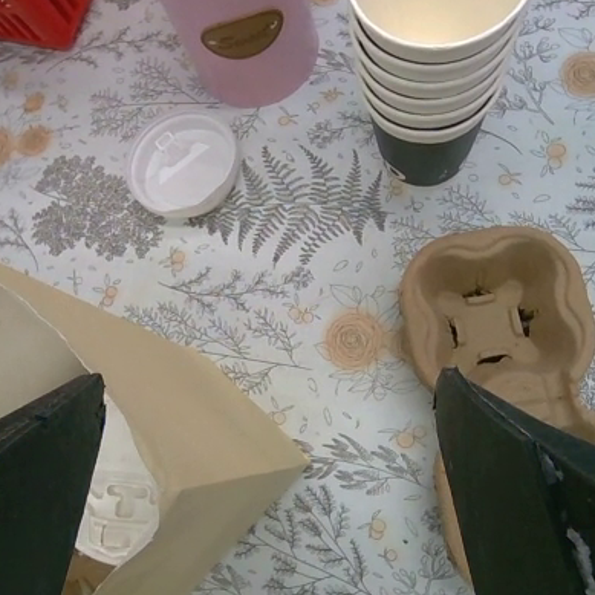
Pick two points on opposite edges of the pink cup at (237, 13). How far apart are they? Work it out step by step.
Physical span ≈ 9.3 cm
Opposite edges: (174, 26), (306, 0)
Span in the image = √((306 − 174)² + (26 − 0)²) = 135 px
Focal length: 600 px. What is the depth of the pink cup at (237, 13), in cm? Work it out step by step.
Depth = focal length × physical span ÷ span in the image = 600 × 9.3 ÷ 135 = 41.3 cm
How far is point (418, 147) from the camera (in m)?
0.366
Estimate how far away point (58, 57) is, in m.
0.545
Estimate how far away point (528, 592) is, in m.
0.095
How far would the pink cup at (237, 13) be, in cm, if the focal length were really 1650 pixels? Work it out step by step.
Depth = focal length × physical span ÷ span in the image = 1650 × 9.3 ÷ 135 = 113.7 cm
